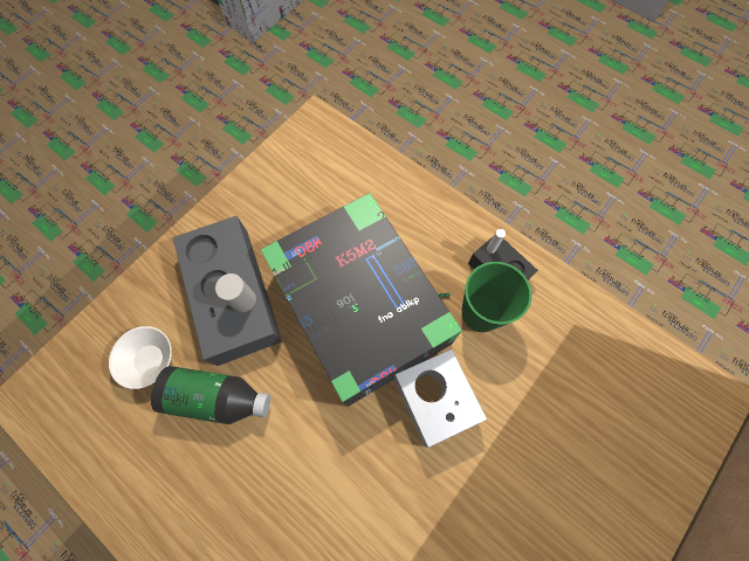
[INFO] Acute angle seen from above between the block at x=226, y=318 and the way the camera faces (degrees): 18 deg
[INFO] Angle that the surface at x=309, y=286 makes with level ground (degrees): 0 deg
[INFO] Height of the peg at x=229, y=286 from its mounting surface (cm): 5.8 centimeters
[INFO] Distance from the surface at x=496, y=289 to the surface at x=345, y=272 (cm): 21.4 centimeters
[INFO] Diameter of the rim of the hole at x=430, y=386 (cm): 4.0 centimeters
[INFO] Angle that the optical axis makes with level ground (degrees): 70 deg
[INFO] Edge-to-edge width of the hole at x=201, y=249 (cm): 4.5 centimeters
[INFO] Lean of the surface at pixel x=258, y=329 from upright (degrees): 90 deg
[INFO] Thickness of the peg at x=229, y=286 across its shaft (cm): 3.4 centimeters
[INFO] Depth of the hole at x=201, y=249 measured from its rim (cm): 1.2 centimeters
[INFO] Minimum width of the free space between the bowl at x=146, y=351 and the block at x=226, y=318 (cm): 4.5 centimeters
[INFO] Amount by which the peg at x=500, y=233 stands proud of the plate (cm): 5.3 centimeters
